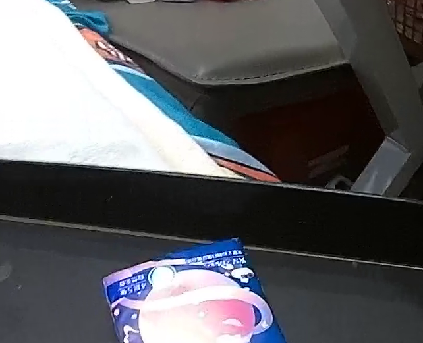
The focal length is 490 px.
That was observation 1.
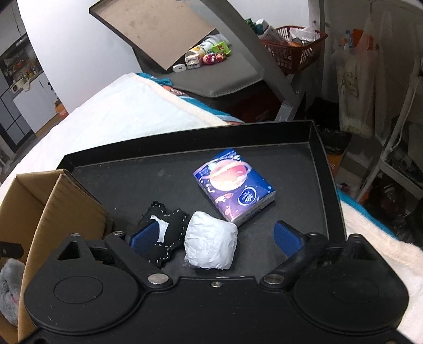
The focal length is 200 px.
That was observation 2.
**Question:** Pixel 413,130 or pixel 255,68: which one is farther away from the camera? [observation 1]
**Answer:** pixel 413,130

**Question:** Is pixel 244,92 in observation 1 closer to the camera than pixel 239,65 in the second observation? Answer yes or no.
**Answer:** yes

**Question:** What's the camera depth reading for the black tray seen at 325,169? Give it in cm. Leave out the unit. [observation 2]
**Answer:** 16.7

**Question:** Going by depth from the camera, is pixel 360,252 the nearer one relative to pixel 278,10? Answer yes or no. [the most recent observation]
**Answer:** yes

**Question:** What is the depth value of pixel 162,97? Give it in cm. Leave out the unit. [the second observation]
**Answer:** 37.3

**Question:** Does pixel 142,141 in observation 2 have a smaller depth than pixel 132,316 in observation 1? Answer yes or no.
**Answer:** no

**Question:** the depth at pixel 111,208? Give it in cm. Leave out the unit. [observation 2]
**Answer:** 22.2

